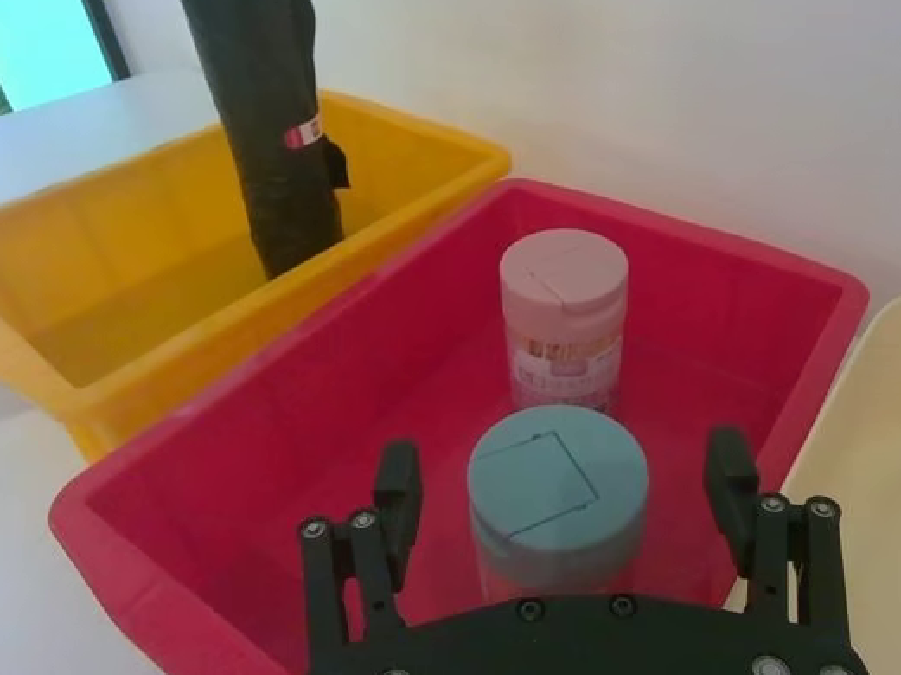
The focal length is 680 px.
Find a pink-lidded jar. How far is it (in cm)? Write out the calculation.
Location: (566, 319)
Edges: (504, 316), (625, 319)
Span in the image = sqrt((625 - 504)**2 + (319 - 316)**2) = 121 px
Real span ~ 4.5 cm
Depth = focal length * real span / span in the image = 680 * 4.5 / 121 = 25.3 cm
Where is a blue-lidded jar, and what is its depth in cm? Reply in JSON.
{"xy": [557, 492], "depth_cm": 17.5}
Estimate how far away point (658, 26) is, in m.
0.341
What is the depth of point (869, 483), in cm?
26.7
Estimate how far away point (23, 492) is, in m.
0.277
